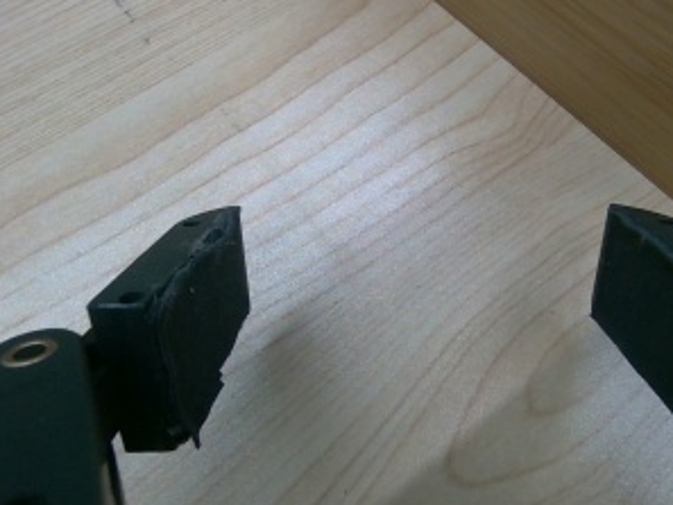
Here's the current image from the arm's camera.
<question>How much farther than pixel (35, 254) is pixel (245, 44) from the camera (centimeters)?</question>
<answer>2.1</answer>
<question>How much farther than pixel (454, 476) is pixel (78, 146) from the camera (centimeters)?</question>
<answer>4.4</answer>
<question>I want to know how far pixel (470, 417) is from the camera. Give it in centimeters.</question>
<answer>10.0</answer>
